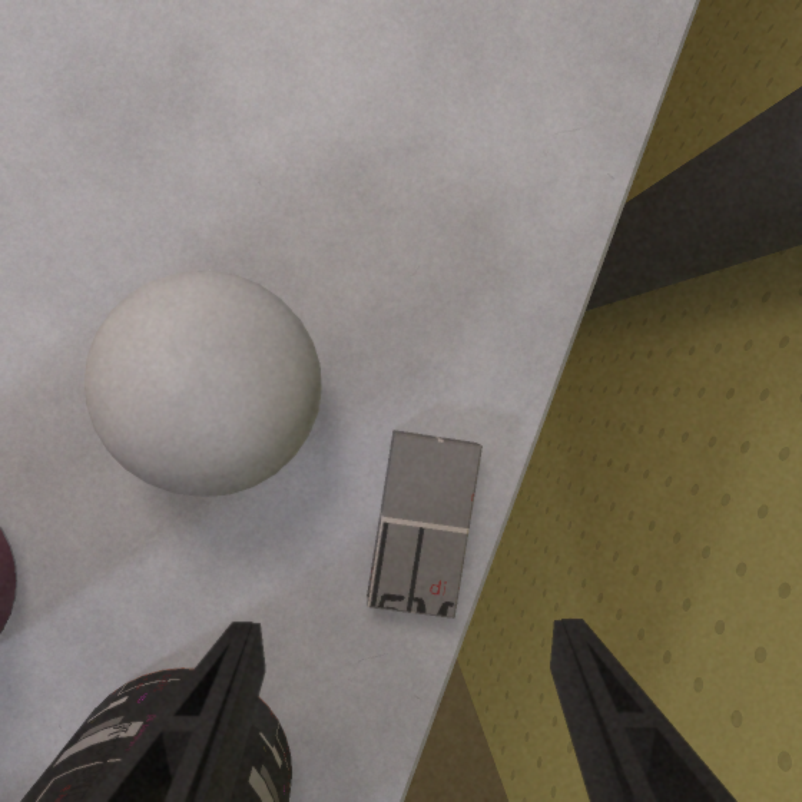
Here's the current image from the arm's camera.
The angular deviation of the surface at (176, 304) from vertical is 53°.
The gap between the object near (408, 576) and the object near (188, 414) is 2.8 cm.
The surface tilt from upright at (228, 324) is 53°.
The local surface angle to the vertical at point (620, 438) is 0°.
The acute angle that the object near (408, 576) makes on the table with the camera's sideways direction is 81°.
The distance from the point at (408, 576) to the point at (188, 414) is 9.4 cm.
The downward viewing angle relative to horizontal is 85°.
